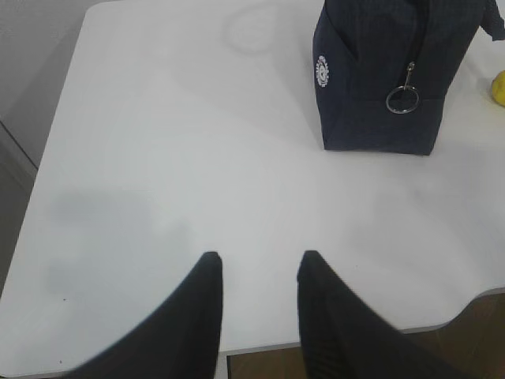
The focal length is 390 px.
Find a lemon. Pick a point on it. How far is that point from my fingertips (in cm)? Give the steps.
Where the fingertips would meet: pixel (261, 291), depth ≈ 12.0 cm
Lemon: pixel (499, 88), depth ≈ 47.0 cm
Forward = object depth − fingertip depth = 47.0 − 12.0 = 35.0 cm
Right of the fingertips ≈ 29.3 cm
Down from the fingertips ≈ -14.1 cm
Total distance = √(forward² + right² + down²) = √(35.0² + 29.3² + (-14.1)²) = 47.8 cm
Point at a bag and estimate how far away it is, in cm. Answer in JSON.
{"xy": [379, 79], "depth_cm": 37.0}
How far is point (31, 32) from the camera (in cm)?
63.0
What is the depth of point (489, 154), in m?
0.434
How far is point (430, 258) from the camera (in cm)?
37.0
